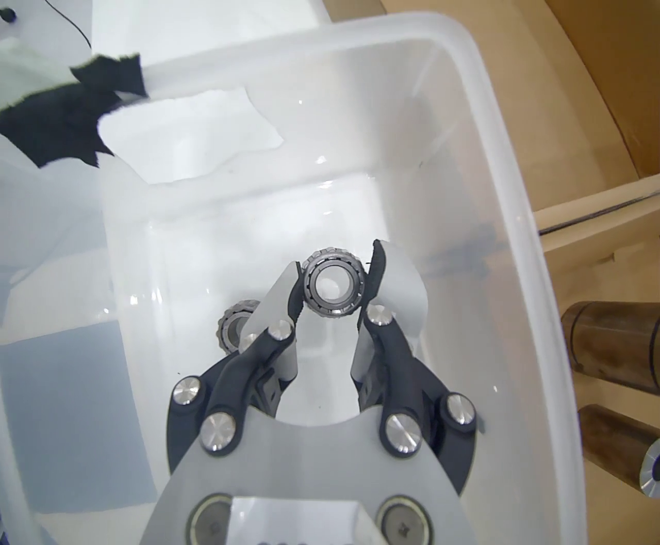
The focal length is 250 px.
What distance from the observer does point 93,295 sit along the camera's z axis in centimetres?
17.1

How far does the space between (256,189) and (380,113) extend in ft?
0.32

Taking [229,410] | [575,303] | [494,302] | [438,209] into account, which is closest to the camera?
[229,410]

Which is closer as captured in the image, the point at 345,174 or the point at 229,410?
the point at 229,410

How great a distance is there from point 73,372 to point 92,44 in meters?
0.28

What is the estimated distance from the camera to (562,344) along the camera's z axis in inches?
2.70

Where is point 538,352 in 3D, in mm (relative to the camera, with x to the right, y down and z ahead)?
(65, 28, 70)

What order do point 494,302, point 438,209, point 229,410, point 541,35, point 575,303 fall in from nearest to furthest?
point 229,410, point 494,302, point 438,209, point 575,303, point 541,35

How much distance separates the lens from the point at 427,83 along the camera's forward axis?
0.309 ft

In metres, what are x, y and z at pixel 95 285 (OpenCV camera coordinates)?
(-0.165, 0.017, 0.171)

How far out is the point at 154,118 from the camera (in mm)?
95

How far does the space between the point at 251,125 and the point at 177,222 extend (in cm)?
10.3

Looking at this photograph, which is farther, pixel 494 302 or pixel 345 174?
pixel 345 174

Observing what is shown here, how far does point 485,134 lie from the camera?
77mm

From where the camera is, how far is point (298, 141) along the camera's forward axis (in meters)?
0.13

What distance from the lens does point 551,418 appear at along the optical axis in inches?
2.68

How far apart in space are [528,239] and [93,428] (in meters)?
0.27

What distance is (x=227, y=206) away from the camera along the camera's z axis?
17.5cm

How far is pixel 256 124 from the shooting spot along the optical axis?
0.11 metres

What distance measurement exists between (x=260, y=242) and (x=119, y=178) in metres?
0.09

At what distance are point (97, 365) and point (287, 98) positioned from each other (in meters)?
0.21

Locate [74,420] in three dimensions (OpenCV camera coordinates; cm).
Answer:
(-18.0, 11.5, 16.2)

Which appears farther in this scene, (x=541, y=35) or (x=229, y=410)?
(x=541, y=35)
